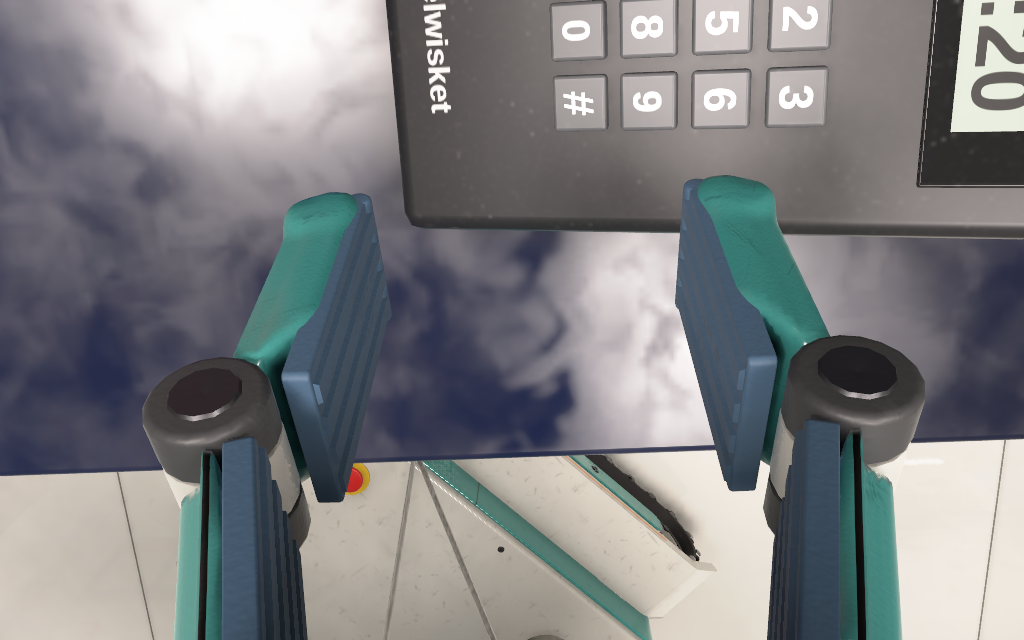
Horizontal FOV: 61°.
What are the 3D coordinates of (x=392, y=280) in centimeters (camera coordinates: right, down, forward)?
(-4.3, -1.4, 31.4)

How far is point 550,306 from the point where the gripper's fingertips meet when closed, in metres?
0.179

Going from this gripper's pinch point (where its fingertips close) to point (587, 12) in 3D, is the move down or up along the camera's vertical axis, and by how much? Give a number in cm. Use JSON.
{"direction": "up", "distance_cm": 8.2}

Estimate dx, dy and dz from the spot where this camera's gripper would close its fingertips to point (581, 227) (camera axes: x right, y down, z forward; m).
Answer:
(0.019, -0.025, 0.135)

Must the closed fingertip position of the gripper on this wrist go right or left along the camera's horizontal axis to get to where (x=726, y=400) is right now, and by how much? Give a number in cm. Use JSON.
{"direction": "right", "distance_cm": 2.5}

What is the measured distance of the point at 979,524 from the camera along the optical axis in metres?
1.294

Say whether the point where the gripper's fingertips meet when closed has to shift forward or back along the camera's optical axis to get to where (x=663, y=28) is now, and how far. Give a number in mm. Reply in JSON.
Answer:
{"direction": "forward", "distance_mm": 105}

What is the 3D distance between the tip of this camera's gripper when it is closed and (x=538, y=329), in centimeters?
18.2

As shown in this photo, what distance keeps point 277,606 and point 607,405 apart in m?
0.248

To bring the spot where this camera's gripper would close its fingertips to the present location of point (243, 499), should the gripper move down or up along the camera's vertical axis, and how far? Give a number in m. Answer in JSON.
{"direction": "down", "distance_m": 0.023}

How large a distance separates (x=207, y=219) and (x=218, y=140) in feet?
0.093

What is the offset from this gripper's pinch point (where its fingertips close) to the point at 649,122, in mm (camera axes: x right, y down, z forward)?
(36, -52, 113)

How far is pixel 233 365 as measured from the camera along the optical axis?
10.7cm

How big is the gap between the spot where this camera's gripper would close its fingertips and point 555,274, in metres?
0.176

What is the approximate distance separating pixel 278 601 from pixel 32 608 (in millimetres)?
1543

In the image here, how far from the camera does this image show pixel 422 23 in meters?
0.265

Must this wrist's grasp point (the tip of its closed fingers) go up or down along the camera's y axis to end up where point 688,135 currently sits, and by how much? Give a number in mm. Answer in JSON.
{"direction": "up", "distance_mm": 49}

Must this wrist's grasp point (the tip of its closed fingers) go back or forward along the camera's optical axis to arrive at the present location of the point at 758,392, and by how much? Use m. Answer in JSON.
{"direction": "back", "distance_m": 0.030}

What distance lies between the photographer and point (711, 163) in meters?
0.252

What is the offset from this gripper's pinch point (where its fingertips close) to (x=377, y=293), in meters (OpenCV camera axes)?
(-0.025, 0.000, 0.006)
